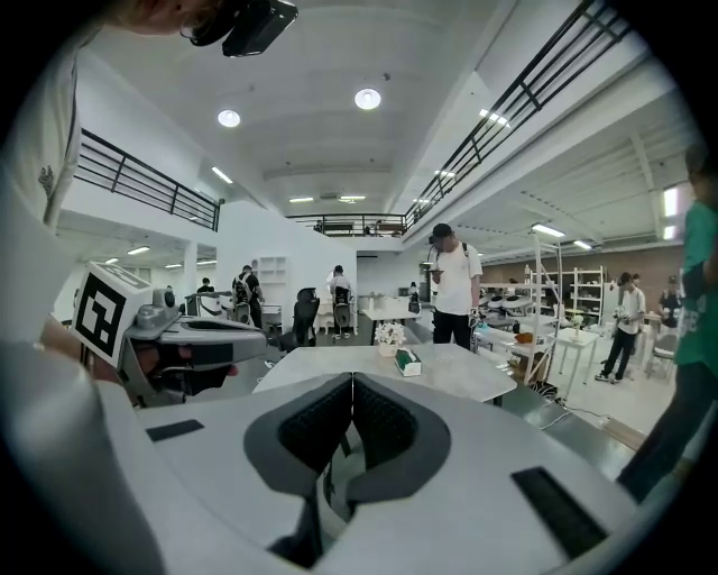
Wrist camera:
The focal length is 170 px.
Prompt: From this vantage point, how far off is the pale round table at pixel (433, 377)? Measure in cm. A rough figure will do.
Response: 69 cm

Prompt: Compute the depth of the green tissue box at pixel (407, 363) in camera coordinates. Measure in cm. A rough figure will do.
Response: 73 cm

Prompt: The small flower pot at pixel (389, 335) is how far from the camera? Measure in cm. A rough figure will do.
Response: 93 cm

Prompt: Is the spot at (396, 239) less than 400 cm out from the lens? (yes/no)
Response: no

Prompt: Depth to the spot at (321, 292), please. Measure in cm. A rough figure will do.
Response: 403 cm

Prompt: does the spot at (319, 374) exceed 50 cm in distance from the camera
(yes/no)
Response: yes

